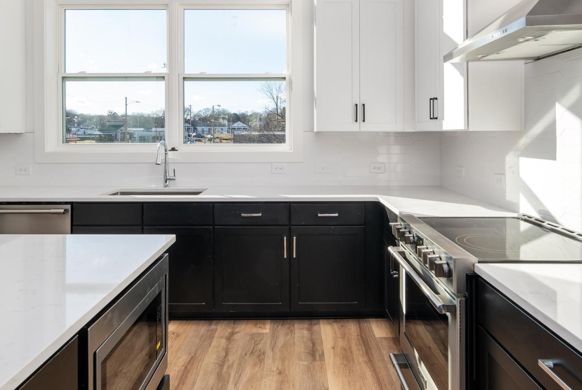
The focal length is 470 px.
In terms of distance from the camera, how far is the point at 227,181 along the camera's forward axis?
12.6ft

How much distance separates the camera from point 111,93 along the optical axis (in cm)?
396

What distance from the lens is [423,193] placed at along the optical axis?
3329mm

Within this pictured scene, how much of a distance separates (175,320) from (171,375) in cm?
74

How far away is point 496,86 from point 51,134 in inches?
132

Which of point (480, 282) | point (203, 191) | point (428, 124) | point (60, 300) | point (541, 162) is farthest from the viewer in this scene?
point (203, 191)

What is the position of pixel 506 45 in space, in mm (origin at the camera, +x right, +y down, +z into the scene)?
(871, -605, 1856)

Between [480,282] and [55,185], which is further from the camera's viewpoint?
[55,185]

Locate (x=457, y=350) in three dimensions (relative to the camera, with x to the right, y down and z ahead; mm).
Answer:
(561, 523, 1592)

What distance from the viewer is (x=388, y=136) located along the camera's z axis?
3.73 m

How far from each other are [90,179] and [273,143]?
1500 millimetres

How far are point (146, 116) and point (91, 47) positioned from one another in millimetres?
723

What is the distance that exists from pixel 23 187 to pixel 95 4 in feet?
5.15

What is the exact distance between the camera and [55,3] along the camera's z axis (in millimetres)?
3822

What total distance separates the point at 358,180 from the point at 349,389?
1787 millimetres

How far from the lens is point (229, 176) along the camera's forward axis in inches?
151

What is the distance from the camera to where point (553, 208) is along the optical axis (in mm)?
2172

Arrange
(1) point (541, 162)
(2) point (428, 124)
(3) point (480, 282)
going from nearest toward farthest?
(3) point (480, 282), (1) point (541, 162), (2) point (428, 124)

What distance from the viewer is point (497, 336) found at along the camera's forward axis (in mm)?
1413

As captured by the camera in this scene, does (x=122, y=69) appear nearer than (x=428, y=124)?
No

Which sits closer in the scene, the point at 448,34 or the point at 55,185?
the point at 448,34

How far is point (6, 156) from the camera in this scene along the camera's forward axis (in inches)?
152

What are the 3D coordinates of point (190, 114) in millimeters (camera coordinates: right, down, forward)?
(-833, -672, 3940)
